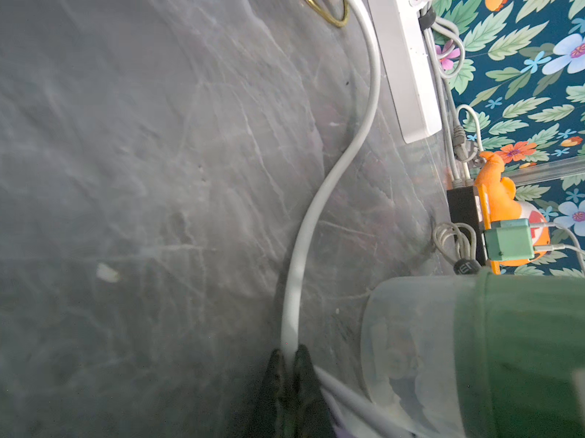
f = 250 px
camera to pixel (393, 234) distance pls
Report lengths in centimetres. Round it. Along the camera's viewing axis, pixel (393, 234) is 18 cm out.
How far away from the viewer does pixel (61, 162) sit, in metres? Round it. From the viewpoint of this photo, pixel (61, 162) is 0.05 m away.
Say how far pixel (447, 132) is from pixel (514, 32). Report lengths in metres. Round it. From pixel (447, 132) to pixel (514, 32) it is 0.19 m.
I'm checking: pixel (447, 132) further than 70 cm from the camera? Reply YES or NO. NO
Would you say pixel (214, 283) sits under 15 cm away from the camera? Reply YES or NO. YES
